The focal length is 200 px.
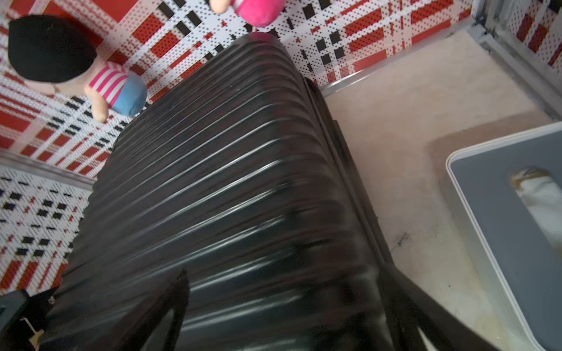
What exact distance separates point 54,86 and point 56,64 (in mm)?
37

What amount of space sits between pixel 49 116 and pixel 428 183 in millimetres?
842

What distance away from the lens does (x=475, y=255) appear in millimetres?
214

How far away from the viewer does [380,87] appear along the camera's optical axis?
402 millimetres

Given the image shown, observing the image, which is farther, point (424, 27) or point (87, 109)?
point (87, 109)

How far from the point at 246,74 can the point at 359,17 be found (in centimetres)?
29.0

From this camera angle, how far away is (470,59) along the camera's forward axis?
337 mm

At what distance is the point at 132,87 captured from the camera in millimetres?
389

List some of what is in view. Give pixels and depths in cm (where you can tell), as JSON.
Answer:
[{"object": "thin dark track", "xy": [333, 137]}, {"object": "white-and-grey box", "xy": [510, 219], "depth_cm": 19.0}]

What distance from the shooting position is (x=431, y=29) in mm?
389

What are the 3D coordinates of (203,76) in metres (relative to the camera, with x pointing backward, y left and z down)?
(-0.296, 0.116, -0.136)

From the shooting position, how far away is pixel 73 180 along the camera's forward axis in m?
0.70

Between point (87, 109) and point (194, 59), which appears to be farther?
point (87, 109)

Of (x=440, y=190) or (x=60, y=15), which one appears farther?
(x=60, y=15)

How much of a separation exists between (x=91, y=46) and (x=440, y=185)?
0.61m

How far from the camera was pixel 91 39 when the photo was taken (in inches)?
14.60

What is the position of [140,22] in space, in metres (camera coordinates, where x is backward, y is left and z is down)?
(-0.353, 0.252, -0.253)

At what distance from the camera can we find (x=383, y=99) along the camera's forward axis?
15.23 inches
